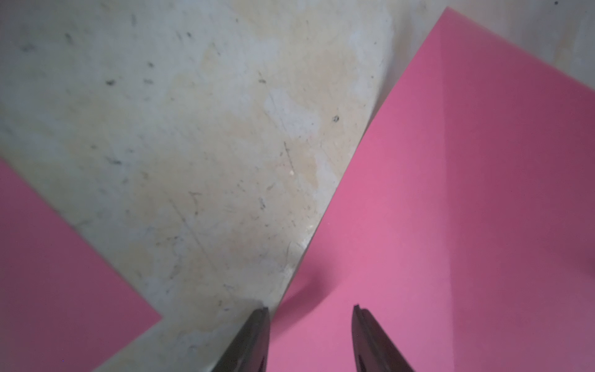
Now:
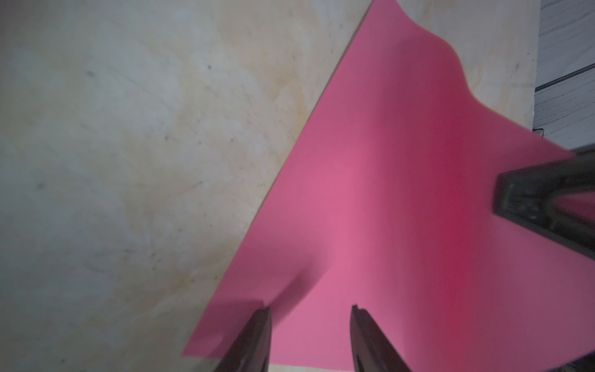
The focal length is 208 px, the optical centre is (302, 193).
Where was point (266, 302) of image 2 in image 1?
moved
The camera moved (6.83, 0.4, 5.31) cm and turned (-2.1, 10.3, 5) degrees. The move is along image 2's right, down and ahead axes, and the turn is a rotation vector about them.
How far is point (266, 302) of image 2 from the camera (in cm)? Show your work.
Match in image 1: it moved, so can't triangulate
Depth ~ 9.3 cm
